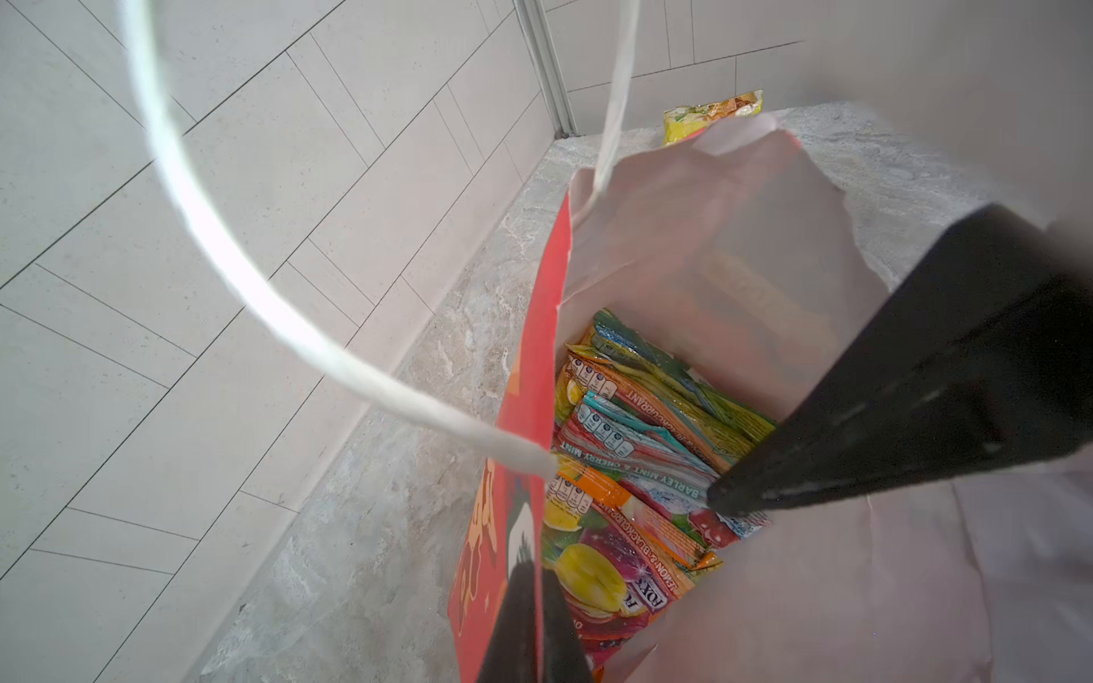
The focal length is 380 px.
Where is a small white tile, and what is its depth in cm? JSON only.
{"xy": [161, 650], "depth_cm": 42.3}
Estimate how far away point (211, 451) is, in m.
0.434
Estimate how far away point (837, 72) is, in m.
0.549
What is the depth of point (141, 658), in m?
0.411
